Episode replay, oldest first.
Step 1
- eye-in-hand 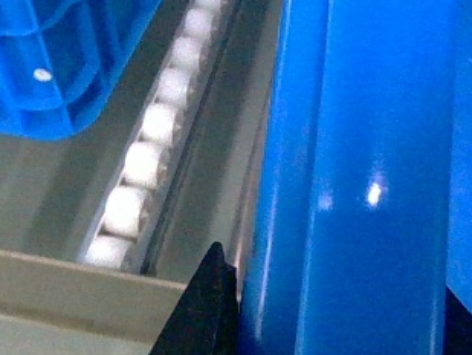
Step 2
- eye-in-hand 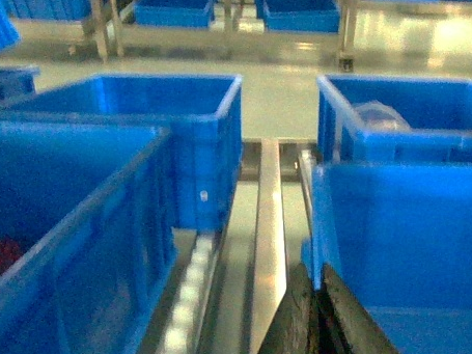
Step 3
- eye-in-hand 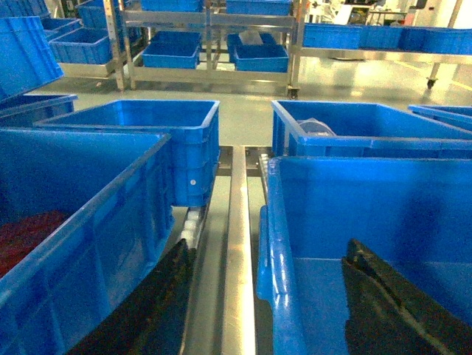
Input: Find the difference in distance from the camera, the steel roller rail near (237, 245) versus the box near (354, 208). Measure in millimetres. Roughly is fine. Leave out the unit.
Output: 149
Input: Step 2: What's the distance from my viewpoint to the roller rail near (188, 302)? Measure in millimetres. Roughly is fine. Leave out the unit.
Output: 471
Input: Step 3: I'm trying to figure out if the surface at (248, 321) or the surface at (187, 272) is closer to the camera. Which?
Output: surface at (187, 272)
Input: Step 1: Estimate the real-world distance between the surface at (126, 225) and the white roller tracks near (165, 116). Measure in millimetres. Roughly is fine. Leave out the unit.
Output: 87
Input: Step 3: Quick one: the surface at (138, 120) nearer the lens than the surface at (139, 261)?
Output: no
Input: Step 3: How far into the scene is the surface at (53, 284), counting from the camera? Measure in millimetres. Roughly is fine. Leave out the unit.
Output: 207
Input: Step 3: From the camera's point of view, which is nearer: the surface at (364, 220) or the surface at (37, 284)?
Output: surface at (37, 284)
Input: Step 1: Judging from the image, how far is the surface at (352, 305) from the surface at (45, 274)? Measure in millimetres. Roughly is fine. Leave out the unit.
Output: 319
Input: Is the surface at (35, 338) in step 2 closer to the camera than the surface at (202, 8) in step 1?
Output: yes
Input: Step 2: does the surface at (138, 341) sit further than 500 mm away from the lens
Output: no
